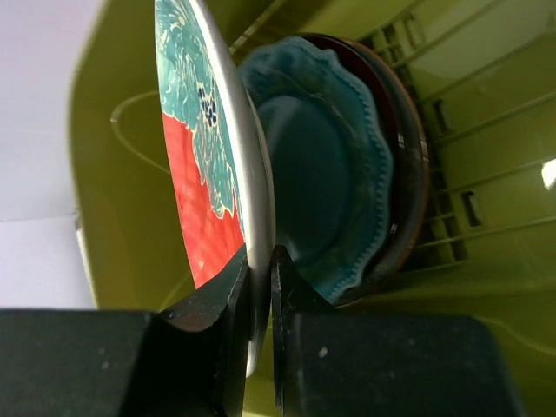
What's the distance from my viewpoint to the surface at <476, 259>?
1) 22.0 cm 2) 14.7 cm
1
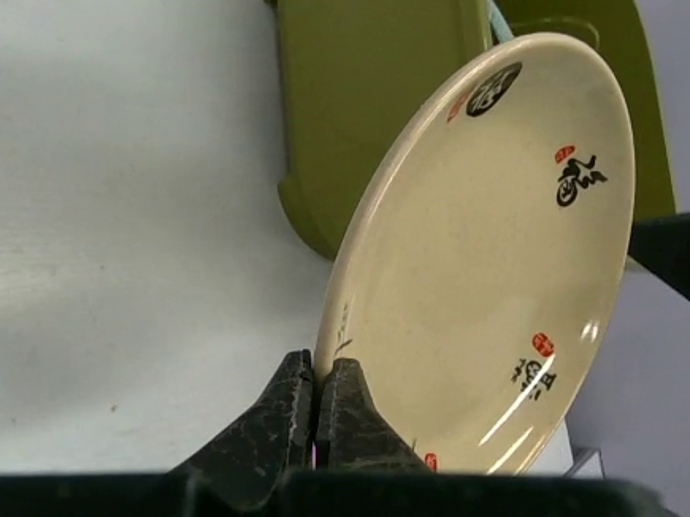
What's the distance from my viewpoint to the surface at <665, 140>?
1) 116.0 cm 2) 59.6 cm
2
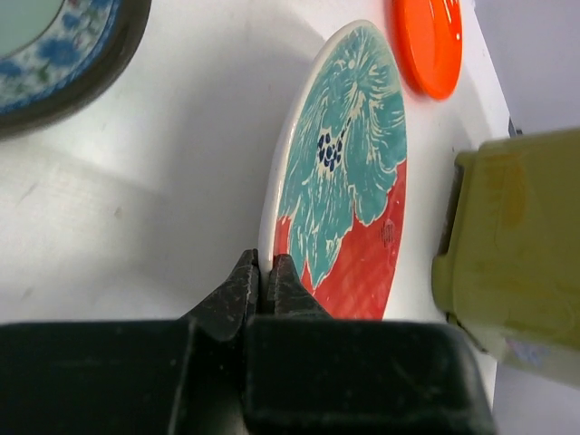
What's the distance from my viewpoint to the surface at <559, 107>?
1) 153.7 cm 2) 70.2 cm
2
